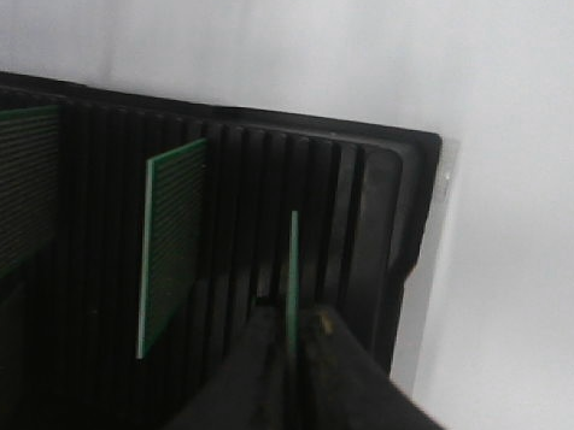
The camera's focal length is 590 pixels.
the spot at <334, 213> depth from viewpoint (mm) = 222
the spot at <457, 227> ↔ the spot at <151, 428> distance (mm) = 163
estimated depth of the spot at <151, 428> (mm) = 270
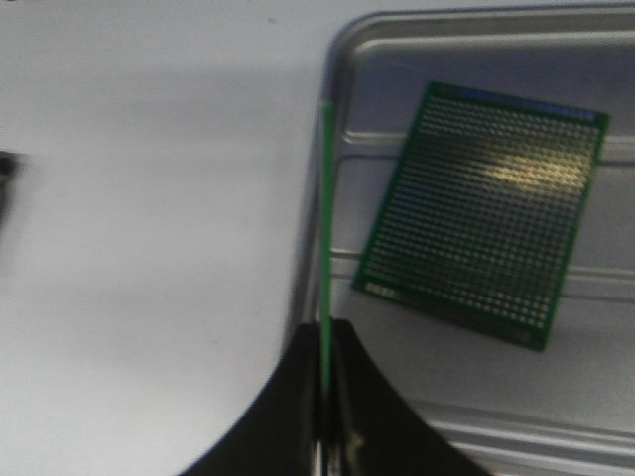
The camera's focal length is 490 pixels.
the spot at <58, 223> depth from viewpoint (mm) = 200
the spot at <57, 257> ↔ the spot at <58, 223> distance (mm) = 14
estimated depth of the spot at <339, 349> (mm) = 97
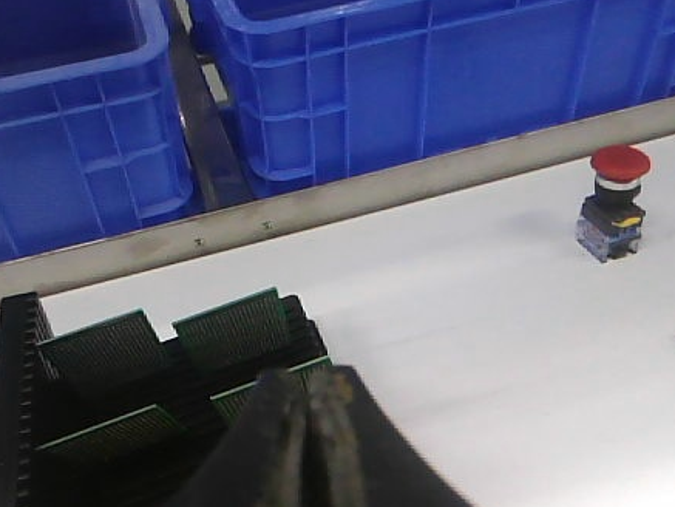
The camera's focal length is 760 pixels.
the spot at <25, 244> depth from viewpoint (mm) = 568
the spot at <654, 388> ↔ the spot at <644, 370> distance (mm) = 16
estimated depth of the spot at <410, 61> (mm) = 567
